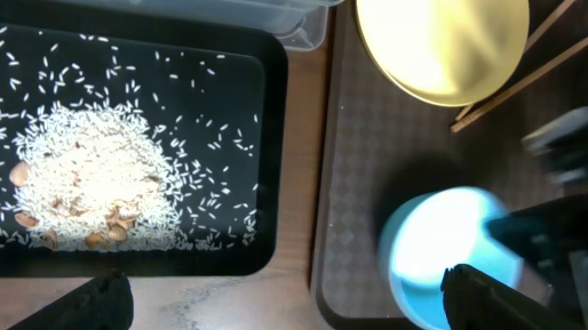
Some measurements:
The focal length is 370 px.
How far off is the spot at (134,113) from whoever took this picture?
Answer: 11.4 inches.
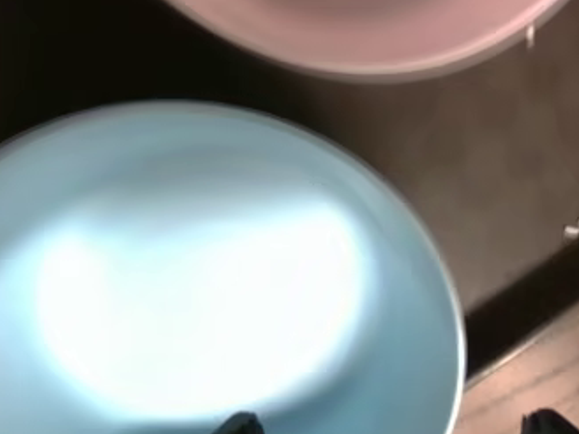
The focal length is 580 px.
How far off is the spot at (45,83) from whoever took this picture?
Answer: 6.3 inches.
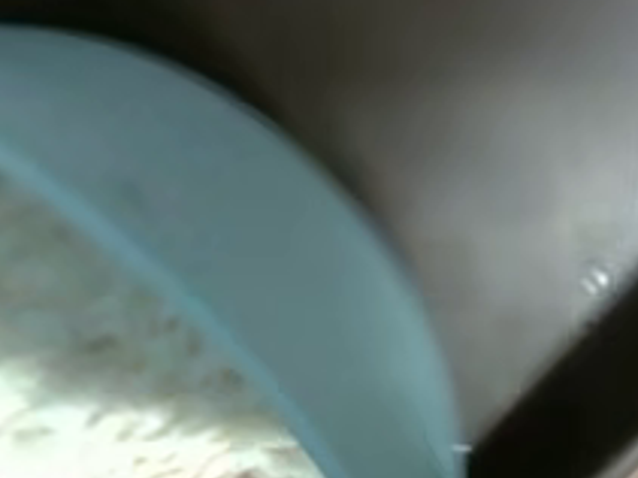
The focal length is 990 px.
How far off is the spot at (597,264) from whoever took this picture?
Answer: 5.4 inches.
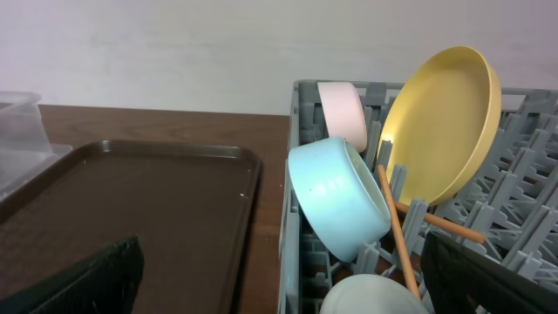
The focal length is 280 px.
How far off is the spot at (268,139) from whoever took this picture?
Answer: 20.4 inches.
